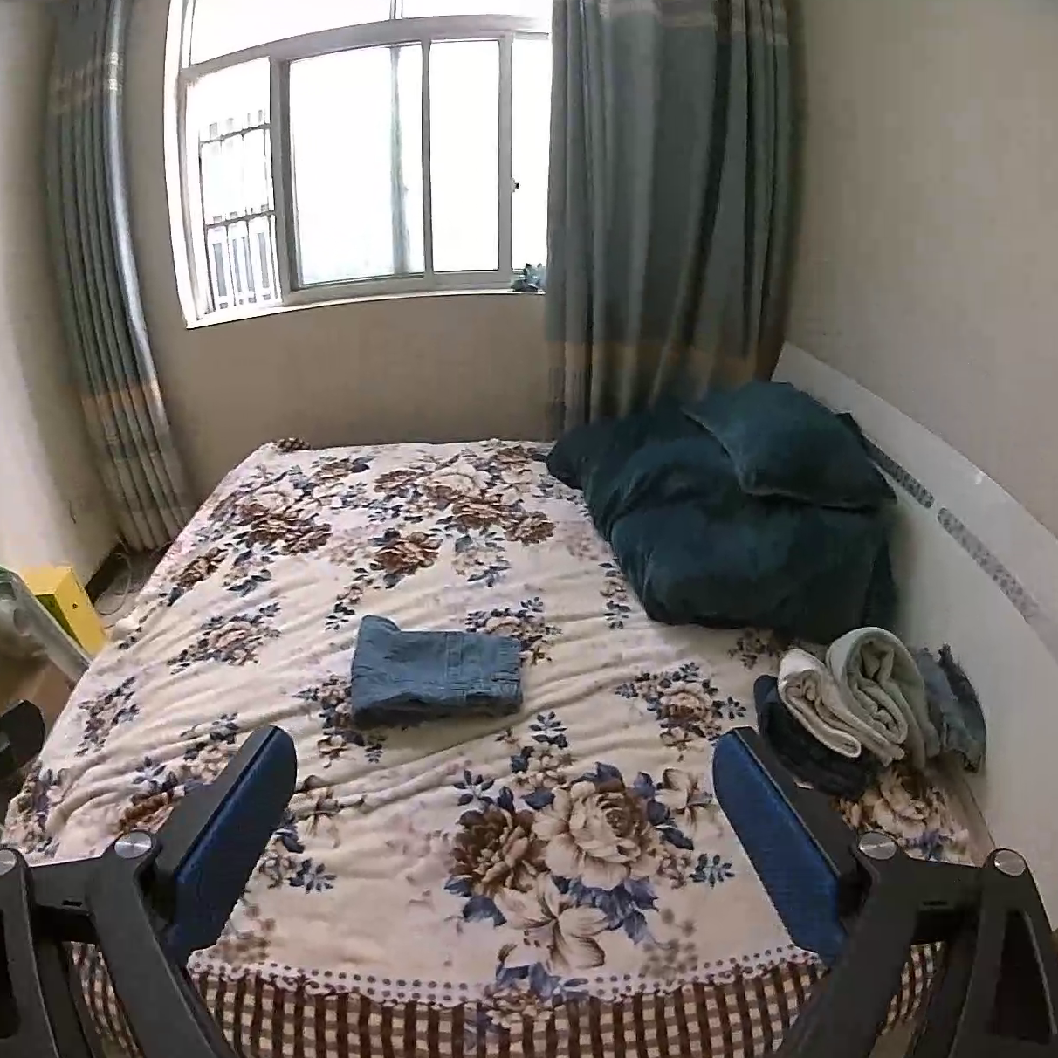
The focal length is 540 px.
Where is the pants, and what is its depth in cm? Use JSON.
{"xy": [436, 673], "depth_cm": 92.6}
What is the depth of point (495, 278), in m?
1.722
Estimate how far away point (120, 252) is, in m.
1.271
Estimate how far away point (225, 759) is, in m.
0.783
